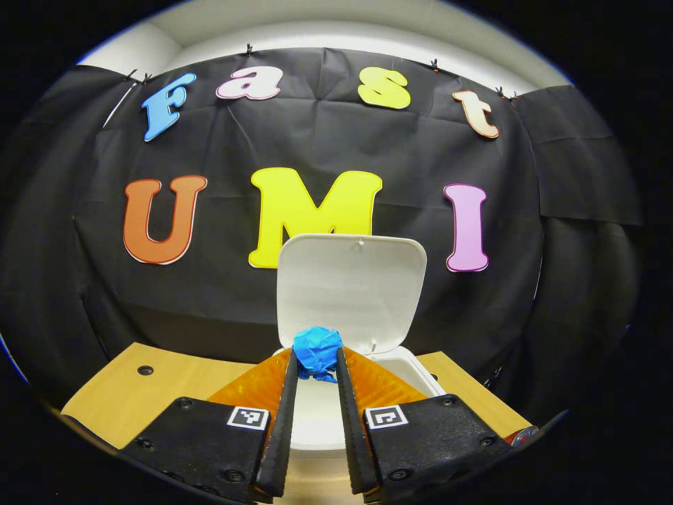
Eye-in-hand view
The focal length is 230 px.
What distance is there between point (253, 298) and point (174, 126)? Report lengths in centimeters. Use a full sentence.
The actual distance between point (253, 298) and point (174, 126) is close to 62.8 centimeters.
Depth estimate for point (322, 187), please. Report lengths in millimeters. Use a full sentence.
Along the camera's viewing axis, point (322, 187) is 536 millimeters out.
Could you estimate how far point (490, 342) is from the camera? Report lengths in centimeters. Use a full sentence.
In this image, the depth of point (490, 342) is roughly 67.0 centimeters.
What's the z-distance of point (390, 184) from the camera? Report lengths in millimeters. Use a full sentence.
Point (390, 184) has a depth from the camera of 541 millimeters.
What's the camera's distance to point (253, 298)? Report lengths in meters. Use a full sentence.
Relative to the camera, point (253, 298) sits at a depth of 0.543 meters.
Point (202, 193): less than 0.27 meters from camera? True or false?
False.
